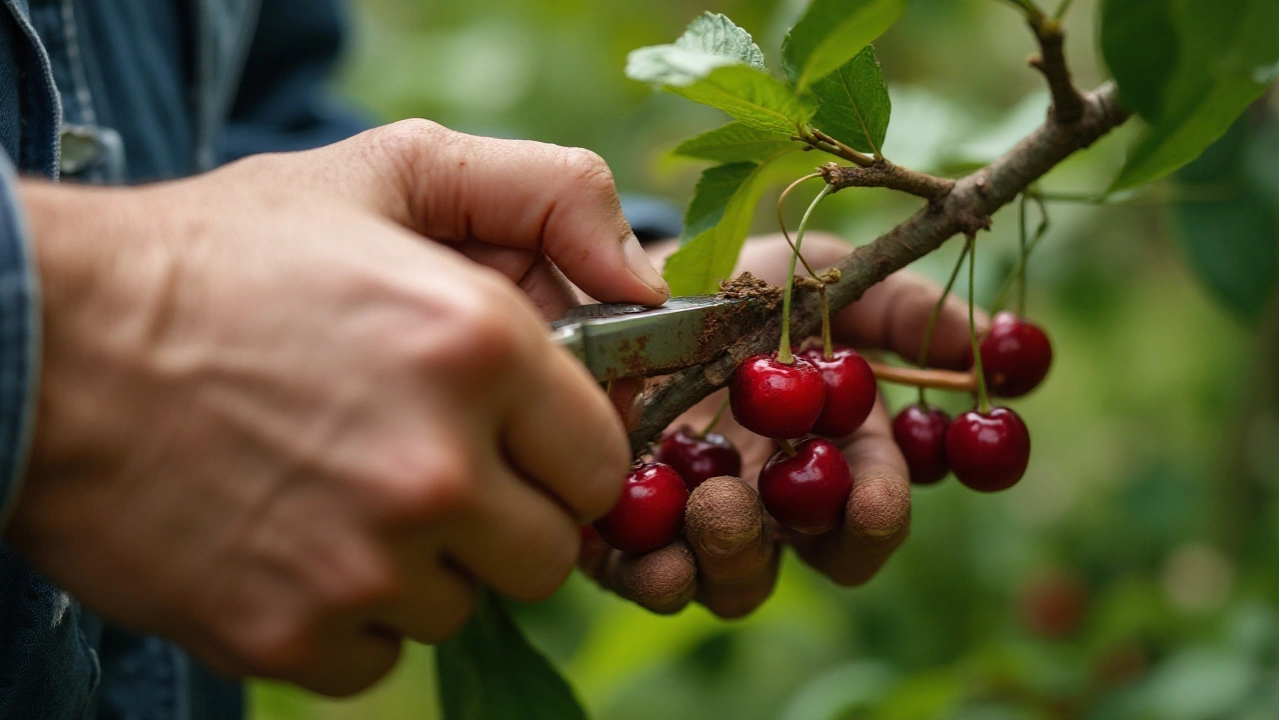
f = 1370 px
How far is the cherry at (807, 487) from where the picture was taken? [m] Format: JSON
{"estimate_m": 0.318}
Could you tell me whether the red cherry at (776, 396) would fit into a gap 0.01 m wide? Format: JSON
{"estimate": false}
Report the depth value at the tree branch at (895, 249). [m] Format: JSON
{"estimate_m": 0.334}
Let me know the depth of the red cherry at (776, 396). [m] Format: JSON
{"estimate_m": 0.310}
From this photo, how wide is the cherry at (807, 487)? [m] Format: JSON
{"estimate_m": 0.022}
